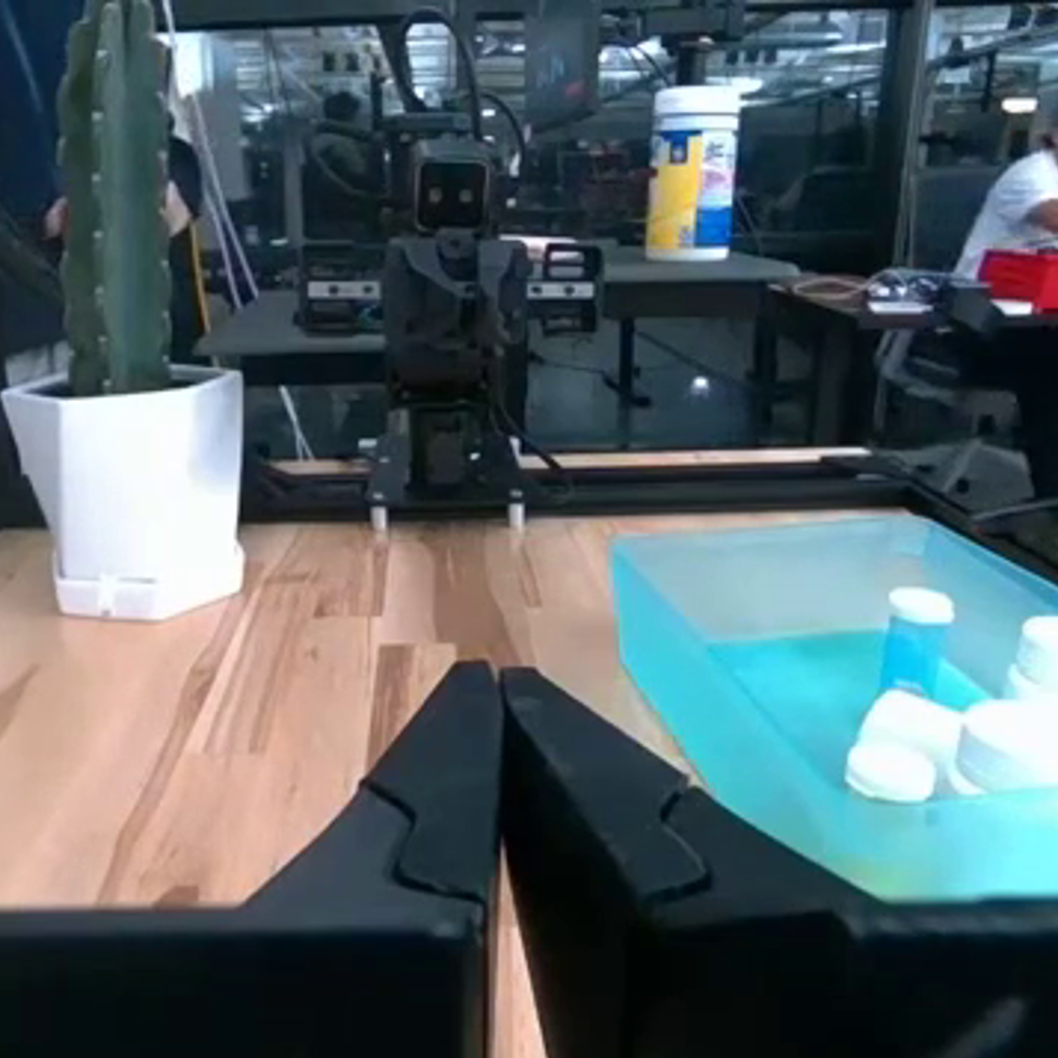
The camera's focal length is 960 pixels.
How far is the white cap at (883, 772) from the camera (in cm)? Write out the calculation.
Real size ≈ 2.9 cm
Edges: (846, 772), (935, 772)
Size in pixels = 935 - 846 = 89 px
Depth = focal length * real size / size in pixels = 960 * 2.9 / 89 = 31.3 cm
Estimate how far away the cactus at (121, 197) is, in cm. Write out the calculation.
Real size ≈ 5.3 cm
Edges: (68, 198), (160, 197)
Size in pixels = sqrt((160 - 68)^2 + (198 - 197)^2) = 92 px
Depth = focal length * real size / size in pixels = 960 * 5.3 / 92 = 55.3 cm
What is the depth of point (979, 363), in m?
2.492
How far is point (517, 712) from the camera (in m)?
0.092
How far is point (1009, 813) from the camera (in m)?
0.301
